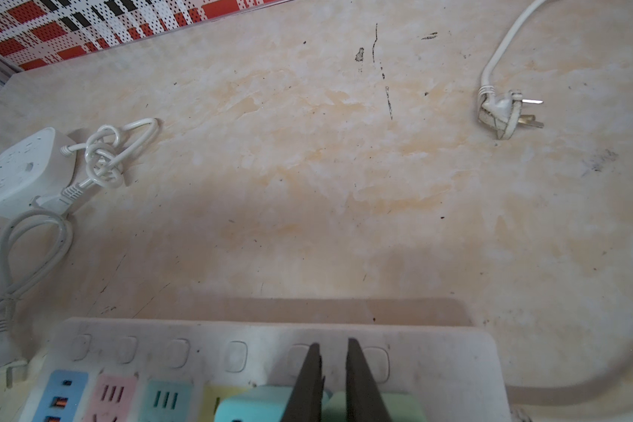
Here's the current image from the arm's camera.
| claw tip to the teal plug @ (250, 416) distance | 39 mm. |
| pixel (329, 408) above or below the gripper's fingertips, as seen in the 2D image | Below. |
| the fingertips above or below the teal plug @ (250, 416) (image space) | Above. |
